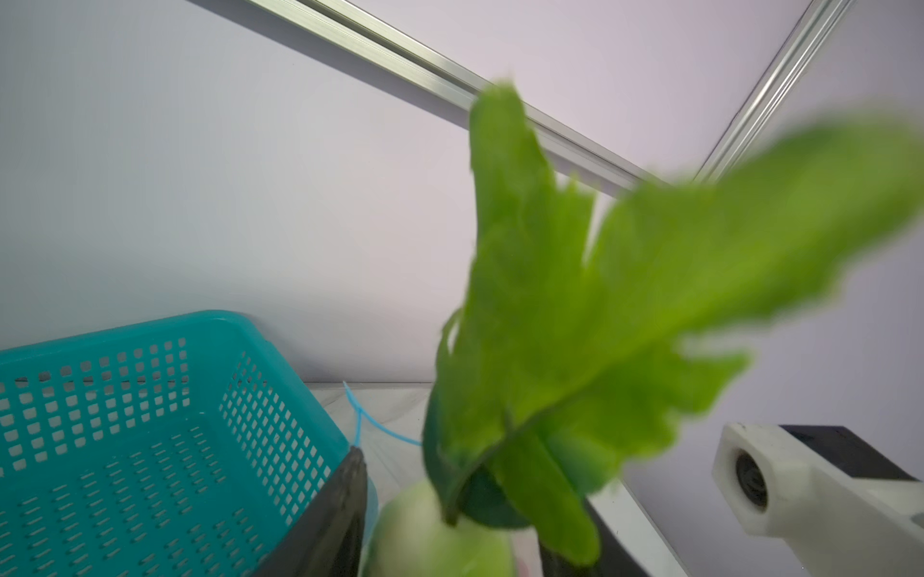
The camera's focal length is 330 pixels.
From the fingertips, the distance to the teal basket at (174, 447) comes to 36cm.
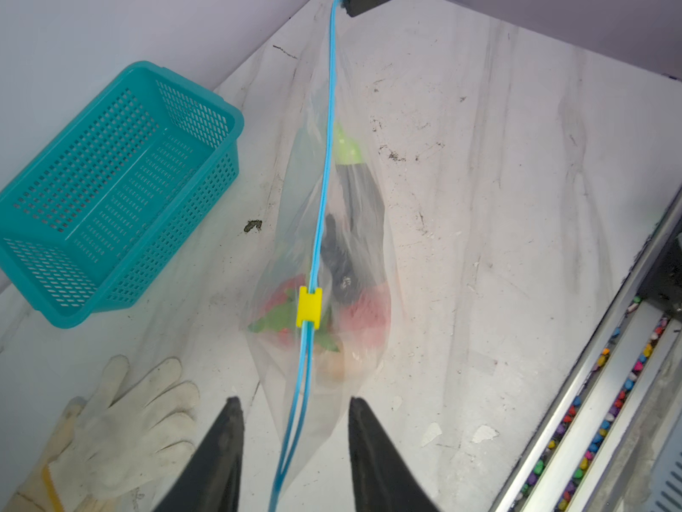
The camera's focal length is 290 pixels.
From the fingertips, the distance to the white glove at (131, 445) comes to 39cm.
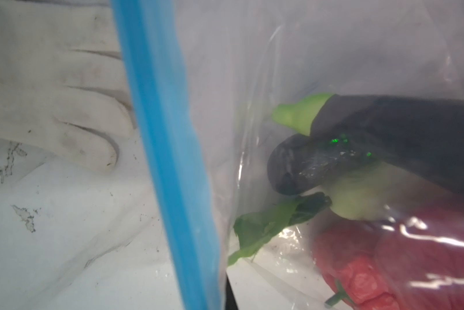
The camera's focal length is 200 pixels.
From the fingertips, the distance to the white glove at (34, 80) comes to 20cm.
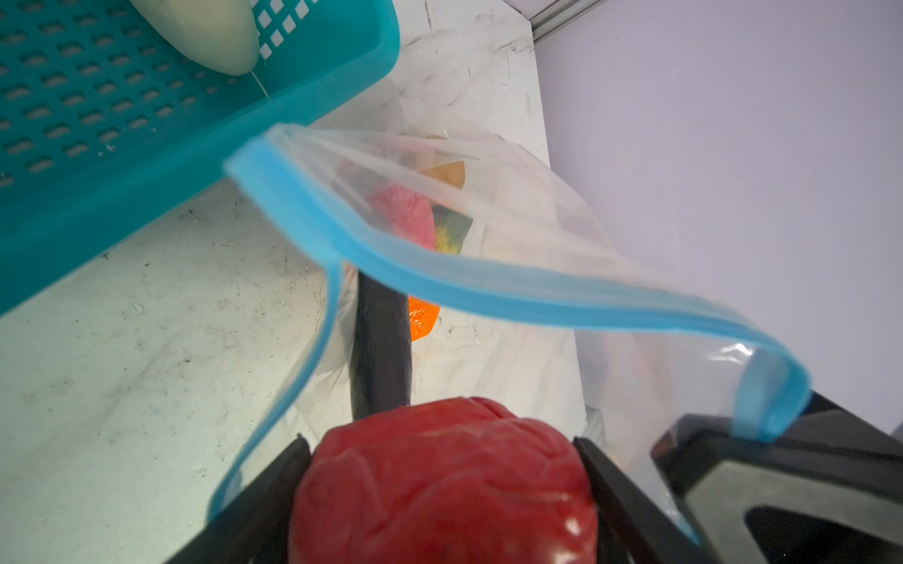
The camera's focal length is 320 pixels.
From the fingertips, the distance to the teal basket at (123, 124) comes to 23cm.
